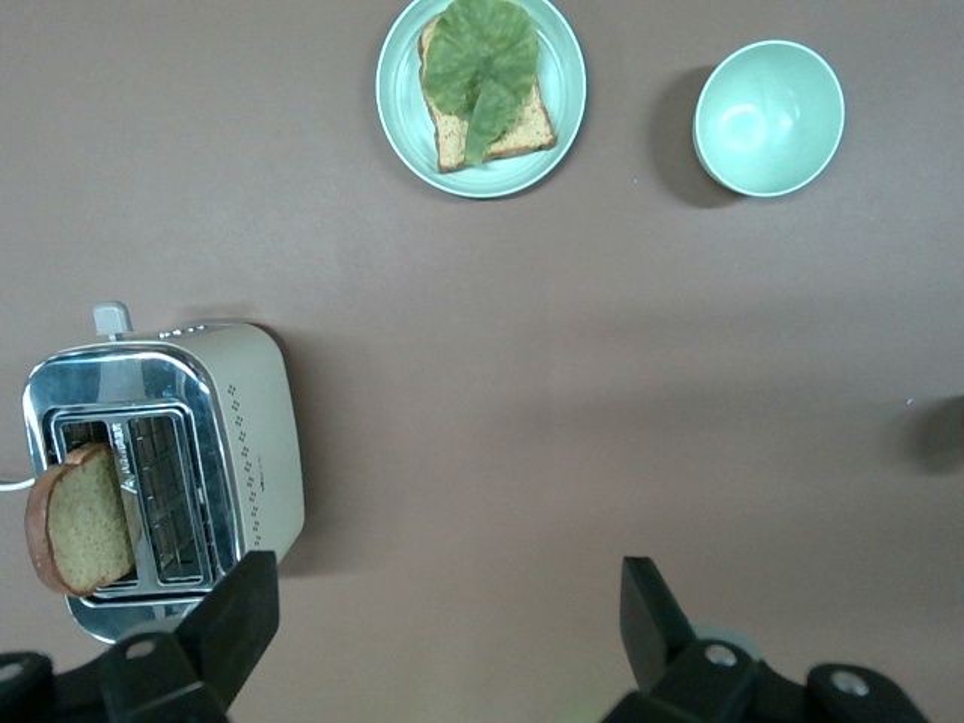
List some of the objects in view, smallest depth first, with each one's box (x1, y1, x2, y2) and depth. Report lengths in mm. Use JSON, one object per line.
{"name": "bread slice", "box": [26, 443, 134, 596], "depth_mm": 424}
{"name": "silver toaster", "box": [23, 303, 304, 642], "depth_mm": 444}
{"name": "green lettuce leaf", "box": [423, 0, 538, 166], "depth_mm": 540}
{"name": "bread slice", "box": [417, 15, 557, 172], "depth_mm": 557}
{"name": "mint green plate", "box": [377, 0, 587, 199], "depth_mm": 563}
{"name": "mint green bowl", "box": [693, 39, 845, 197], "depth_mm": 565}

